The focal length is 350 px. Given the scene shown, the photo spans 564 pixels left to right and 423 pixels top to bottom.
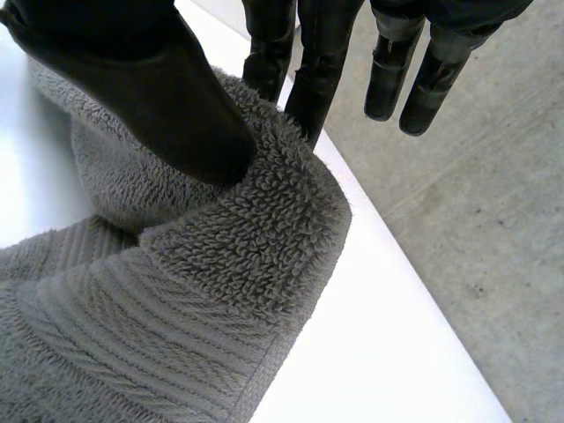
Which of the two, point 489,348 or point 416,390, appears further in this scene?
point 489,348

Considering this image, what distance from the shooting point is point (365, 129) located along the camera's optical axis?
30.45 inches

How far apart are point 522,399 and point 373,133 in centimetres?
54.0

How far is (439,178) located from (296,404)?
19.63 inches

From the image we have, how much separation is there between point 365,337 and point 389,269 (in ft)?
0.59

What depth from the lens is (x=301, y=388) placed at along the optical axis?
1.123 feet

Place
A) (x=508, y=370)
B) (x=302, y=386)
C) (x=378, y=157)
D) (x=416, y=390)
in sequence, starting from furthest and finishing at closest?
(x=378, y=157), (x=508, y=370), (x=416, y=390), (x=302, y=386)

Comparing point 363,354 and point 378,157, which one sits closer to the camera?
point 363,354

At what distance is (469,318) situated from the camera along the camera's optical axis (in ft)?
1.94

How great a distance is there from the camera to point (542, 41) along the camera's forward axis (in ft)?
1.89

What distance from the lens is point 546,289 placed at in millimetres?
528

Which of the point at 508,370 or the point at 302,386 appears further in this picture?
the point at 508,370

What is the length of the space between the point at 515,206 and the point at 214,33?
0.68 meters

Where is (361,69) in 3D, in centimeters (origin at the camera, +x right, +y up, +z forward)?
(19.2, 32.4, 80.3)

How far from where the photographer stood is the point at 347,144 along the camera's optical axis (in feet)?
2.62

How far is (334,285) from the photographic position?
18.25 inches

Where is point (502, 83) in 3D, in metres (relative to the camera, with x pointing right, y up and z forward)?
(0.394, 0.221, 0.605)

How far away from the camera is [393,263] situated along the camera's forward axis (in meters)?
0.61

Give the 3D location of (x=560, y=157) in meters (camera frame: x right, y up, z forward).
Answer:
(0.441, 0.081, 0.539)

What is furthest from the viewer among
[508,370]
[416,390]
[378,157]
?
[378,157]

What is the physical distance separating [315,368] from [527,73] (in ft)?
1.95

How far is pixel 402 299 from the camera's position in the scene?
55.2 centimetres

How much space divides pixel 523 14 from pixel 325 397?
0.70 metres
